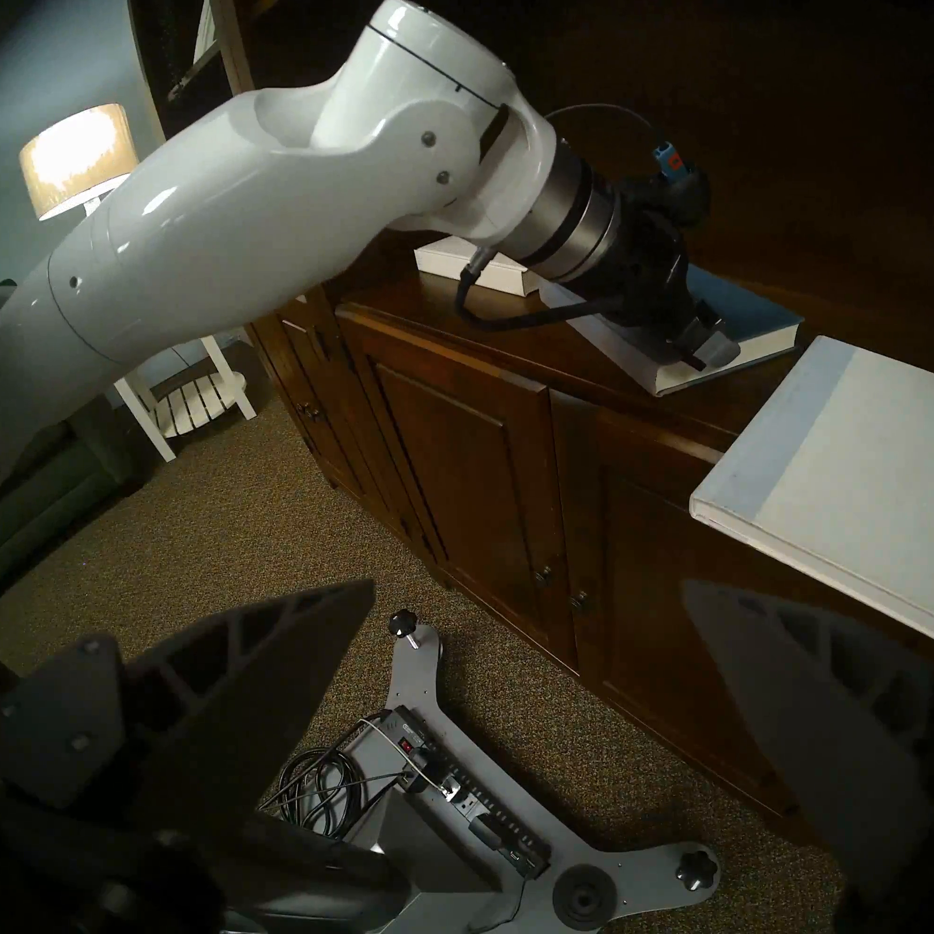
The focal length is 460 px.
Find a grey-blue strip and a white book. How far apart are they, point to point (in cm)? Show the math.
Grey-blue strip: at (781, 426), depth ≈ 30.3 cm
White book: at (885, 478), depth ≈ 25.6 cm
Offset in the image plane ≈ 5.7 cm
Depth offset = 30.3 − 25.6 = 4.7 cm
Distance = √(offset in the image plane² + depth offset²) = √(5.7² + 4.7²) = 7.4 cm
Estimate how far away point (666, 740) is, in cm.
73.7
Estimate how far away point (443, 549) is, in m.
0.967
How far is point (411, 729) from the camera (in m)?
0.801
